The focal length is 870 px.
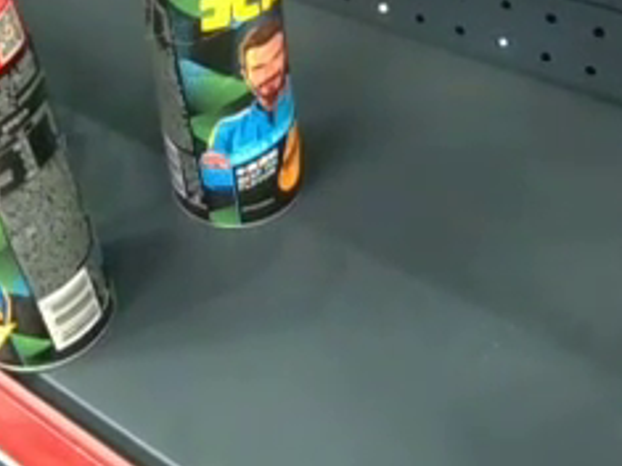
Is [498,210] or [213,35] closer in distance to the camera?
[213,35]

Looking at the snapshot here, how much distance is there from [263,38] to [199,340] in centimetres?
12.8

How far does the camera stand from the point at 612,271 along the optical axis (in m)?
0.387

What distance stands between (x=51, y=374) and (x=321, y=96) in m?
0.212

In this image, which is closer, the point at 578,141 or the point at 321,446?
the point at 321,446

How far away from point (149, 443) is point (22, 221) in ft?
0.336

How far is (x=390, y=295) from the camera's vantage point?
38.0 cm

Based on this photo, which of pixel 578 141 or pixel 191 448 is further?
pixel 578 141

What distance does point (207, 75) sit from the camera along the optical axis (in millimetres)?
331

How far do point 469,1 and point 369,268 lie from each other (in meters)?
0.171

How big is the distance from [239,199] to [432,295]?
0.312 ft

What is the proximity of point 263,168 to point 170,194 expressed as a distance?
0.068m

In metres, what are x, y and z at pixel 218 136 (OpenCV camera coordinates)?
(-0.040, -0.040, 0.360)

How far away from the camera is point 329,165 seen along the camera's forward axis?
43.8 centimetres

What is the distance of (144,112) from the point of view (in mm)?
477

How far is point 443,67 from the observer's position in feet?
1.608

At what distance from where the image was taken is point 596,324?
368 mm

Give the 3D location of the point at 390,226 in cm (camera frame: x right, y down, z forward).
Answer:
(3.5, -0.3, 40.8)

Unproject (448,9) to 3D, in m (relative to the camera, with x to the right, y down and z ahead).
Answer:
(0.073, -0.121, 0.483)

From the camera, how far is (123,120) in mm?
474

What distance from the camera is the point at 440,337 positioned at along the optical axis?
36.5 cm
